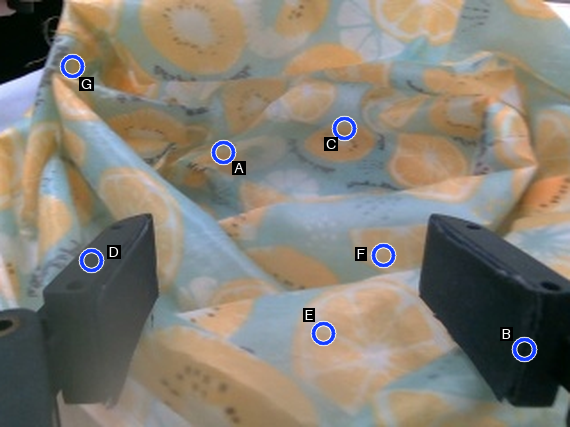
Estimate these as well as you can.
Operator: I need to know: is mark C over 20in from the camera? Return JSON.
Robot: {"estimate": false}
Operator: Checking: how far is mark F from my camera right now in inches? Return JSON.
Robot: {"estimate_in": 7}
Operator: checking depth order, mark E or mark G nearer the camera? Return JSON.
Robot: {"estimate": "mark E"}
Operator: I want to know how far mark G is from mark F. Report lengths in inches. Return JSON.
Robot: {"estimate_in": 8}
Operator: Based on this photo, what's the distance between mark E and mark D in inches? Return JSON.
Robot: {"estimate_in": 3}
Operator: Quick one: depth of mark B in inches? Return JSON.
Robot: {"estimate_in": 3}
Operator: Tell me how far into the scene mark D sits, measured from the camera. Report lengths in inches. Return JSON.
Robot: {"estimate_in": 3}
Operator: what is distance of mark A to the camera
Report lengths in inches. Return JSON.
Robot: {"estimate_in": 10}
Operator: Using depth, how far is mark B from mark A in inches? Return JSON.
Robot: {"estimate_in": 8}
